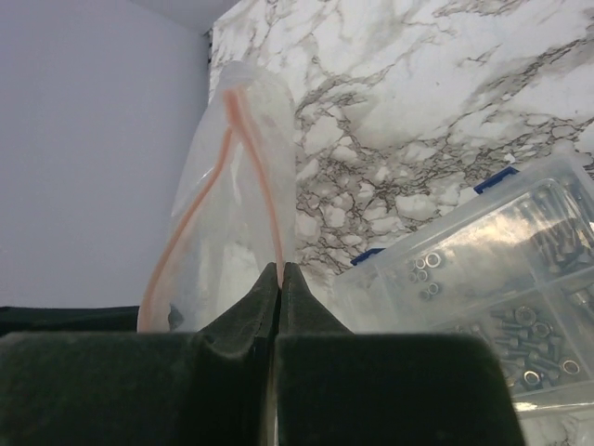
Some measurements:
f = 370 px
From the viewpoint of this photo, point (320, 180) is 410mm away.
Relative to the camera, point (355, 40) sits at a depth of 386mm.
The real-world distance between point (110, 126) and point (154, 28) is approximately 195mm.
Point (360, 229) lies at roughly 365mm from the camera.
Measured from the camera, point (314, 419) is 30mm away.
